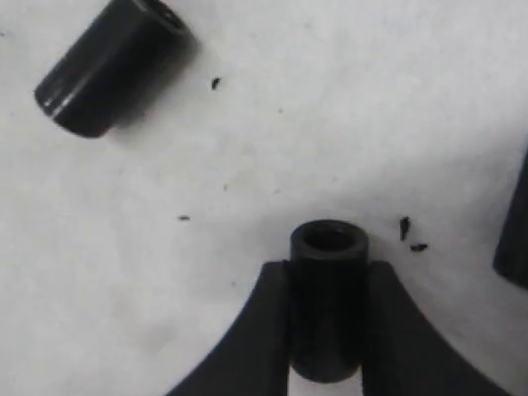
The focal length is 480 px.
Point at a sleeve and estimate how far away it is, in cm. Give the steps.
Position in the image: (329, 314)
Opposite edges: (324, 382), (330, 220)
Apparent size = sqrt((330 - 324)^2 + (382 - 220)^2) = 162 px
Real size ≈ 3.5 cm
Distance = focal length * real size / apparent size = 480 * 3.5 / 162 = 10.4 cm
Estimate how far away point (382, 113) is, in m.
0.111
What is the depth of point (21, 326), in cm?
13.1
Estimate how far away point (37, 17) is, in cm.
11.4
